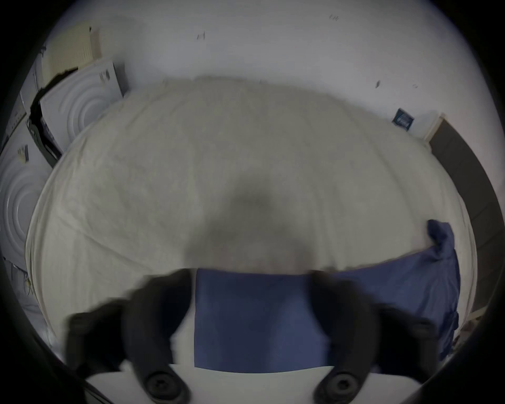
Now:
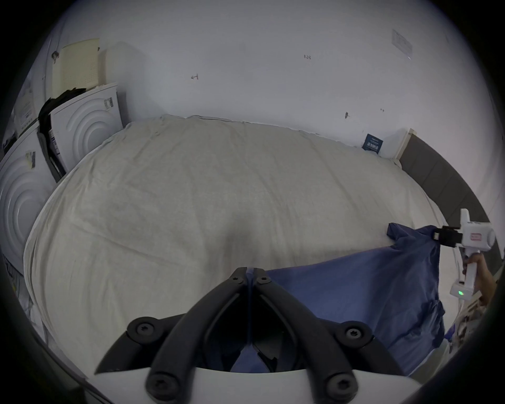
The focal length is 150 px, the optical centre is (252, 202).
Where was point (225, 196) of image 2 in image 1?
[243, 167]
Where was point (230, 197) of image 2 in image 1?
[251, 168]
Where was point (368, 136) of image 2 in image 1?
[400, 110]
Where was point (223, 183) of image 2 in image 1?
[240, 148]
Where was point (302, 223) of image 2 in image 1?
[352, 211]
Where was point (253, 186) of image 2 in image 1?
[282, 152]
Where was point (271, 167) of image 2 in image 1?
[304, 130]
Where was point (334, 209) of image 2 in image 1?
[383, 193]
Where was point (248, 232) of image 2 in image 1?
[280, 226]
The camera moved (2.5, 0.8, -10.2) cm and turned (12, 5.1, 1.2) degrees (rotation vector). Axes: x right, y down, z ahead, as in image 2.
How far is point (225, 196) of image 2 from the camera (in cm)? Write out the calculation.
Same point in image 1: (243, 167)
Lens distortion: small
Without the rotation = (243, 167) rotated by (-12, -5.1, -1.2) degrees = (229, 199)
Shift in x = 229 - 225 = 4 px, too small to triangulate
Depth: about 31.4 cm
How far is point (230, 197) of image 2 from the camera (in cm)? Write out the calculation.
Same point in image 1: (251, 168)
Lens distortion: small
Without the rotation = (251, 168) rotated by (-12, -5.1, -1.2) degrees = (237, 200)
Shift in x = 237 - 230 = 7 px, too small to triangulate
Depth: about 31.4 cm
